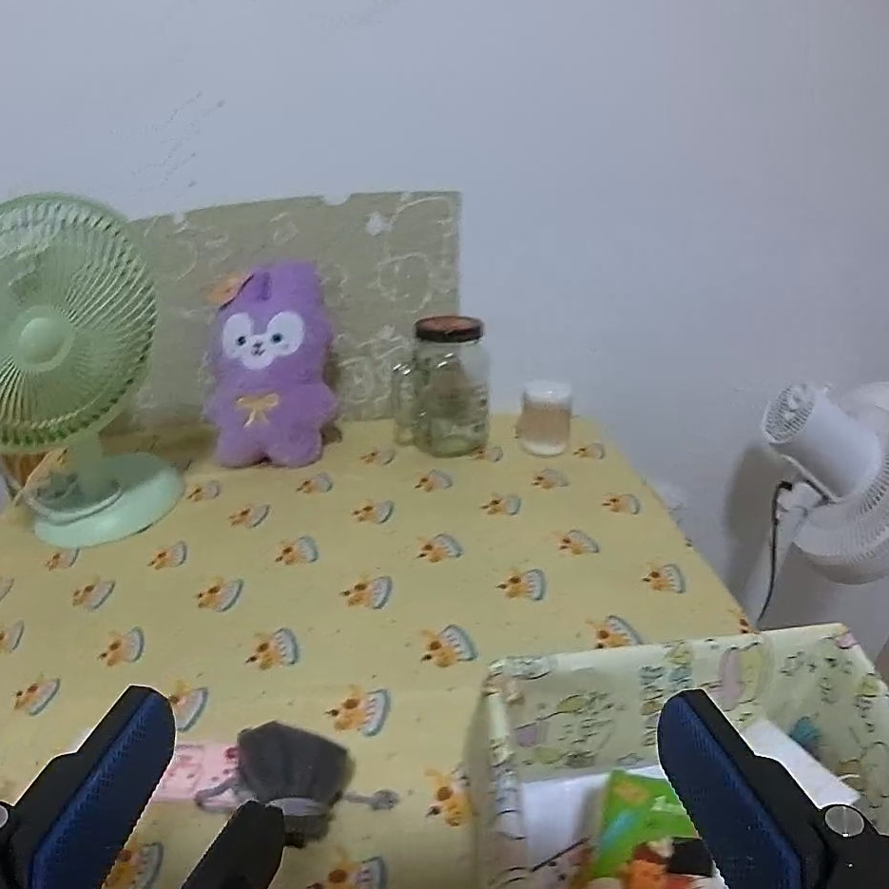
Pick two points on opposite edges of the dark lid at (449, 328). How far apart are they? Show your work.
Real span ~ 6.8 cm
Opposite edges: (415, 328), (483, 328)
Span in the image = 483 - 415 = 68 px
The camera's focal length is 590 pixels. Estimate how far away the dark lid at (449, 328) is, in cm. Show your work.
Depth = focal length * real span / span in the image = 590 * 6.8 / 68 = 59.0 cm
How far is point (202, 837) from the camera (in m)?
0.263
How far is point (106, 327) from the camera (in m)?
0.398
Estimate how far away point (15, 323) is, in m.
0.341
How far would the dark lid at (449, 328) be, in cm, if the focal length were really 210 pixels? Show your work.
Depth = focal length * real span / span in the image = 210 * 6.8 / 68 = 21.0 cm
